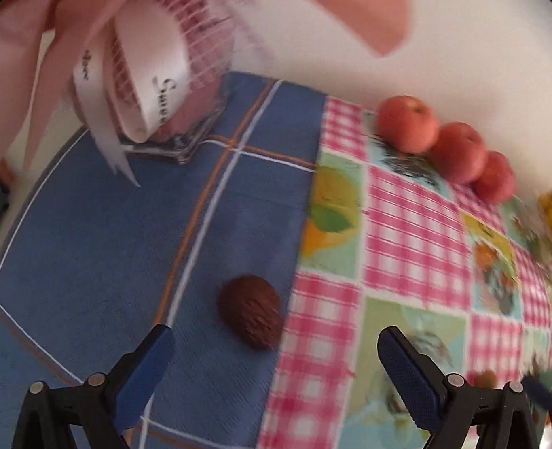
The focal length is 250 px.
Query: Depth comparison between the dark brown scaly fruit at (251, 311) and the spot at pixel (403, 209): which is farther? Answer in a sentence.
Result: I think the spot at pixel (403, 209).
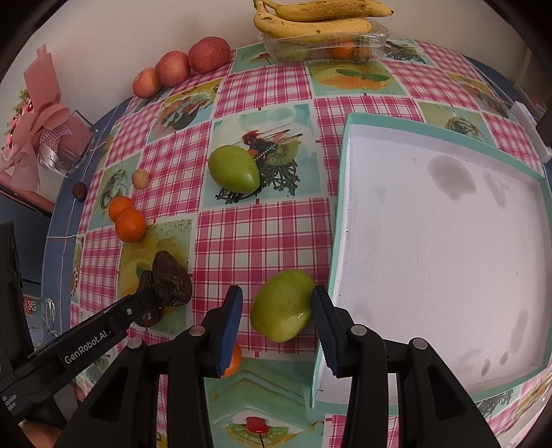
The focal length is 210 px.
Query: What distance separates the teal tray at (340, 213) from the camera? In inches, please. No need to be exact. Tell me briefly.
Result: Close to 5 inches.
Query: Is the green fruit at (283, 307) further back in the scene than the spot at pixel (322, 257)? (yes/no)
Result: no
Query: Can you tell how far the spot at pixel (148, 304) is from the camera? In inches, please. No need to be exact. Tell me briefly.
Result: Around 6 inches.
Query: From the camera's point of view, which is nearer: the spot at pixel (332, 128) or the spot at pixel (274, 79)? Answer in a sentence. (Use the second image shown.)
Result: The closer one is the spot at pixel (332, 128).
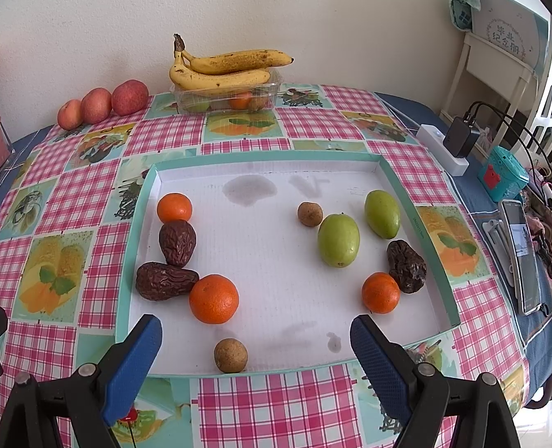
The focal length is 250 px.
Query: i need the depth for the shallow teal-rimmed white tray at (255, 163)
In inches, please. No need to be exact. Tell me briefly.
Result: Looks like 12 inches.
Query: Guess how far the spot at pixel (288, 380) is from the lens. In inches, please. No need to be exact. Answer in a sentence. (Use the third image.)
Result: The camera is 7 inches from the spot at pixel (288, 380).
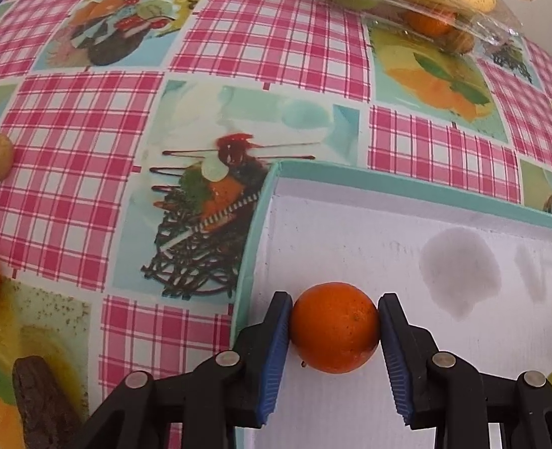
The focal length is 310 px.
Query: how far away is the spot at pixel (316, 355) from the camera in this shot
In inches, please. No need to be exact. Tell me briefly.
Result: Maybe 4 inches.
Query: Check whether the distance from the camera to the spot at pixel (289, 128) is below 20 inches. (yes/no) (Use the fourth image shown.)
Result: yes
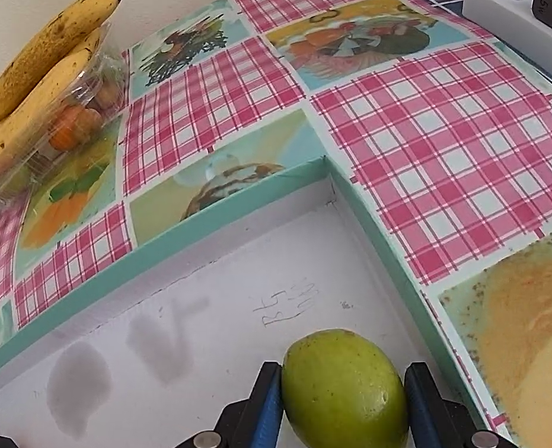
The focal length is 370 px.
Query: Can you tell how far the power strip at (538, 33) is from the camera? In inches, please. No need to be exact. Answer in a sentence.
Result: I'd say 7 inches.
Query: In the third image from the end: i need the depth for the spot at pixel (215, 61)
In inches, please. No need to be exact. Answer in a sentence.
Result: I'd estimate 14 inches.
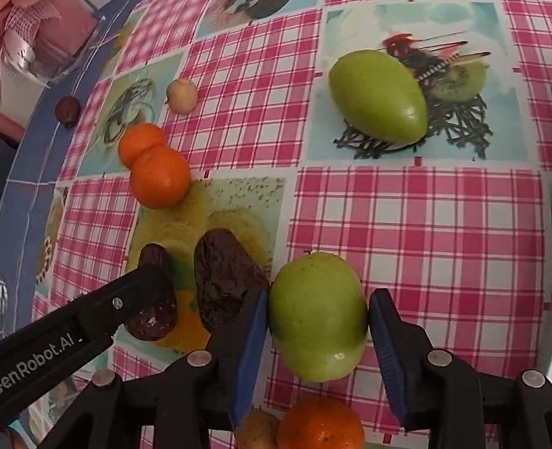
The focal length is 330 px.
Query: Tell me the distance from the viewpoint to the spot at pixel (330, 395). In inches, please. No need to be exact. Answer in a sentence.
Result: The camera is 5 inches from the spot at pixel (330, 395).
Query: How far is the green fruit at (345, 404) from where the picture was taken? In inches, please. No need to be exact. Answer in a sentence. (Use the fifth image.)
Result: I'd say 4 inches.
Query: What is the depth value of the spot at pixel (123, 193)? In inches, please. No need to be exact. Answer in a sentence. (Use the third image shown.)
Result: The spot at pixel (123, 193) sits about 11 inches away.
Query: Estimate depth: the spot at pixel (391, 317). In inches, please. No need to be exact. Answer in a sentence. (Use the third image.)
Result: I'd say 8 inches.
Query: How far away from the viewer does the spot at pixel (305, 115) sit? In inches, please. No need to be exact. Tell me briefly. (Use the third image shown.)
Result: 16 inches, roughly.
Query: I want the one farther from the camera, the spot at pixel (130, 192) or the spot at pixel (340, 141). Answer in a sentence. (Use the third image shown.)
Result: The spot at pixel (340, 141) sits farther back.
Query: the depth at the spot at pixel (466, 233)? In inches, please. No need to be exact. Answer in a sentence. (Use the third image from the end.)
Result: The camera is 6 inches from the spot at pixel (466, 233).
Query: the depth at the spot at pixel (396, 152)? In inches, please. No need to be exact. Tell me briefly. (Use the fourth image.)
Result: Roughly 6 inches from the viewpoint.
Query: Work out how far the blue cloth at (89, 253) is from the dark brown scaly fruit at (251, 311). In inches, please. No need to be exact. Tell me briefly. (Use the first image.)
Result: Roughly 5 inches in a straight line.
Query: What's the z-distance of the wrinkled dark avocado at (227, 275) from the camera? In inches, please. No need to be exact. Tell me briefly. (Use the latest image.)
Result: 5 inches, roughly.
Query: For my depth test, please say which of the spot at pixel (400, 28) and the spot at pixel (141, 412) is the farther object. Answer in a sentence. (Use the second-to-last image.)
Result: My answer is the spot at pixel (400, 28).
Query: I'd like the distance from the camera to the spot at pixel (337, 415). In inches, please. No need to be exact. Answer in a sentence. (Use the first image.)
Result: I'd say 5 inches.
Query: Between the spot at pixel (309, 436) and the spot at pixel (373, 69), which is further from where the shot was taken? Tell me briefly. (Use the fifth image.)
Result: Probably the spot at pixel (373, 69).
